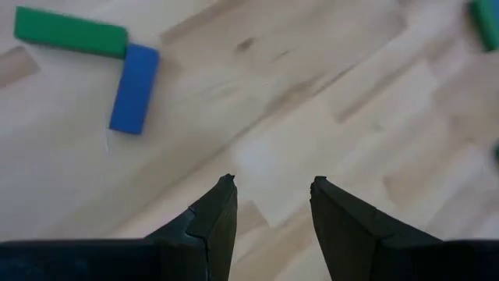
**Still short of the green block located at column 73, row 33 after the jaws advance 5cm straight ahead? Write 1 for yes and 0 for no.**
1

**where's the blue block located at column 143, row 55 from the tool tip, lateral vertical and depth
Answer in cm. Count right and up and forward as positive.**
-10.3, 5.2, 12.8

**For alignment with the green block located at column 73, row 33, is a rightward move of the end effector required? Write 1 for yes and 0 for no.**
0

